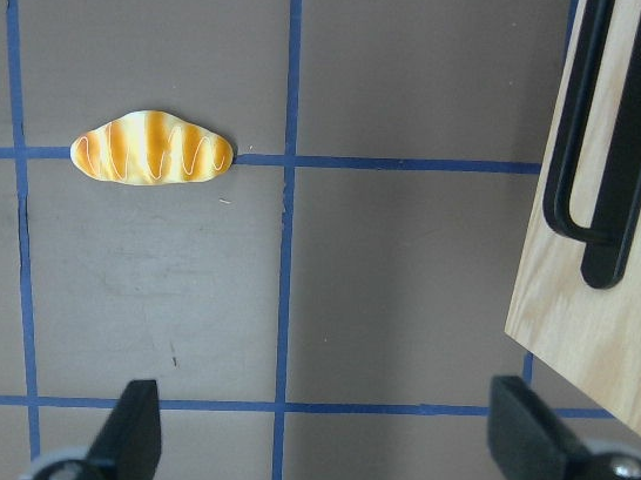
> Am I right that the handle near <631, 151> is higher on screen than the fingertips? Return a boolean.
True
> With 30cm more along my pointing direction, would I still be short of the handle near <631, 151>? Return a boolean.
False
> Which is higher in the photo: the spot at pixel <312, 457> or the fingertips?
The fingertips
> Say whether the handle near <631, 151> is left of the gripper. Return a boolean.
False
